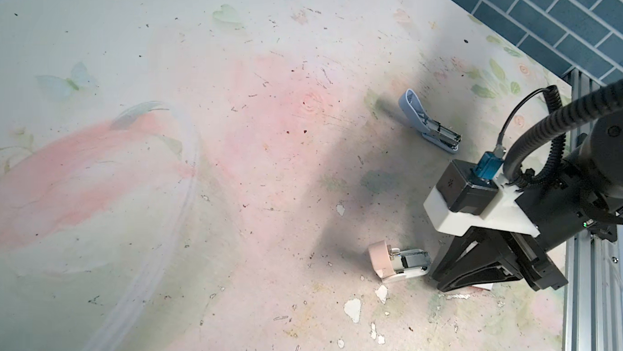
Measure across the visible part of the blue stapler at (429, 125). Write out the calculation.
Real span ≈ 11.1 cm
Edge pixels: (400, 97), (457, 151)
Span in the image = √((457 − 400)² + (151 − 97)²) = 79 px
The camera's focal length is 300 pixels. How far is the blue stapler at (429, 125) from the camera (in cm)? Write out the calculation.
Depth = focal length × real span ÷ span in the image = 300 × 11.1 ÷ 79 = 42.2 cm
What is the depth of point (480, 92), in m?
0.517
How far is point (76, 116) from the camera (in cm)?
28.4
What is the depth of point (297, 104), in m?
0.375
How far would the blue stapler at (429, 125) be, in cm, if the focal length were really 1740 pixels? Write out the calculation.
Depth = focal length × real span ÷ span in the image = 1740 × 11.1 ÷ 79 = 244.5 cm
